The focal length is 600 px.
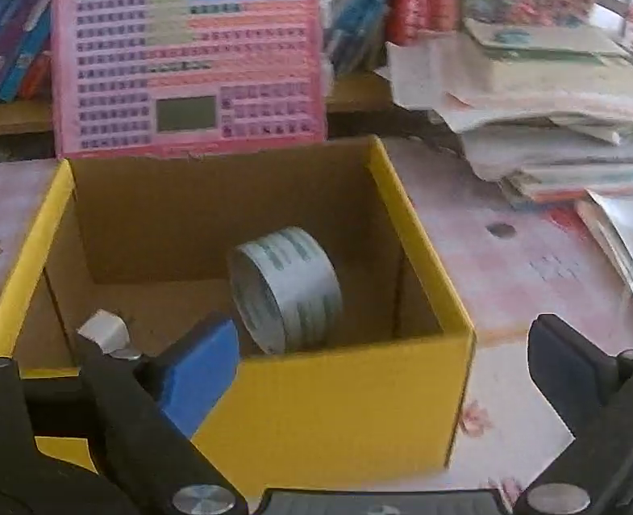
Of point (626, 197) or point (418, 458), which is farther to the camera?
point (626, 197)

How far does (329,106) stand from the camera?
699 millimetres

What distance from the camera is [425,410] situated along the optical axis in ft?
0.978

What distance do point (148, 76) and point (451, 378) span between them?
0.508m

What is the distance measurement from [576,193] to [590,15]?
32.7cm

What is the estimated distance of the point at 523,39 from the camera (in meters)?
0.611

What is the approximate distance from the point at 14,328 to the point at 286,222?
0.230 m

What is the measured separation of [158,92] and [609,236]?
49.8 cm

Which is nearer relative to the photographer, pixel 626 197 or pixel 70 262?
pixel 70 262

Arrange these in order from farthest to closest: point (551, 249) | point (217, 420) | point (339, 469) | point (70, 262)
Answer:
1. point (551, 249)
2. point (70, 262)
3. point (339, 469)
4. point (217, 420)

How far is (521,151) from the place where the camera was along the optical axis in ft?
1.795

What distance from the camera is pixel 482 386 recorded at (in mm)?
394

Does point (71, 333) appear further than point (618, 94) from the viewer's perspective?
No

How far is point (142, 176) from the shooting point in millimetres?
430

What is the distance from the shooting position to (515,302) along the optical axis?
46.2 centimetres

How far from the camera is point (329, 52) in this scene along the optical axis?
73.2cm

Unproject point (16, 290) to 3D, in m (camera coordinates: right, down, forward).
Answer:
(-0.167, 0.022, 0.305)

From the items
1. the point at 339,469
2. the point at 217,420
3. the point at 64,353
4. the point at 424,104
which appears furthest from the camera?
the point at 424,104

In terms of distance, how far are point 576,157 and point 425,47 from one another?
0.256 m

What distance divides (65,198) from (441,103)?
0.356 metres

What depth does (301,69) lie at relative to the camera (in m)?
0.661

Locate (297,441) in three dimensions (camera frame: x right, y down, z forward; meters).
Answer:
(-0.011, 0.094, 0.297)

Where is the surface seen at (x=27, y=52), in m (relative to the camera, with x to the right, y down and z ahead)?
(-0.375, -0.246, 0.675)
